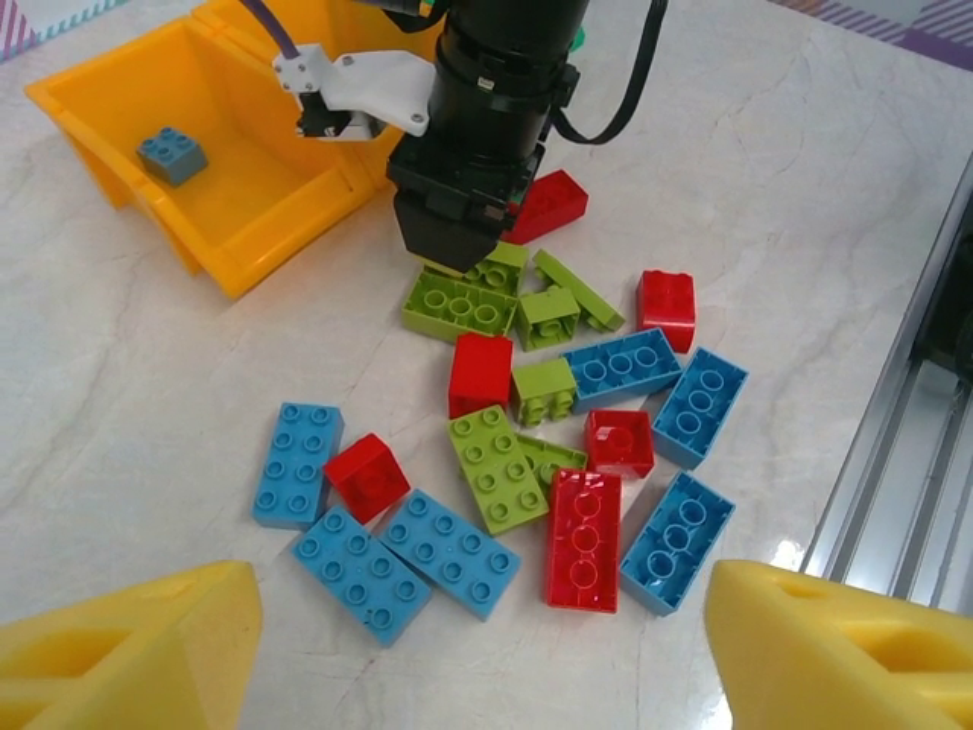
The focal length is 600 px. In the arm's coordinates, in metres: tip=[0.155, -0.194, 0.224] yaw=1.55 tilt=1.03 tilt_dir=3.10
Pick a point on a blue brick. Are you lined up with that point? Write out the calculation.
Blue brick: at (171, 151)
Spot straight below the gripper: (467, 696)
Gap right in the image ≈ -0.208 m
Gap up in the image ≈ 0.332 m
Image right, in the arm's axes = (cos(yaw), sin(yaw)) = (cos(1.55), sin(1.55)) = (0.021, 1.000)
Image up, in the arm's axes = (-sin(yaw), cos(yaw)) = (-1.000, 0.021)
Move = gap right × image right + gap up × image up = -0.208 × (0.021, 1.000) + 0.332 × (-1.000, 0.021) = (-0.336, -0.201) m
Goal = tip + move = (0.155, -0.194) + (-0.336, -0.201) = (-0.181, -0.395) m
Distance to move = √((-0.336)² + (-0.201)²) = 0.392 m
Lined up (within 0.02 m)? 0.392 ≥ 0.02, so no
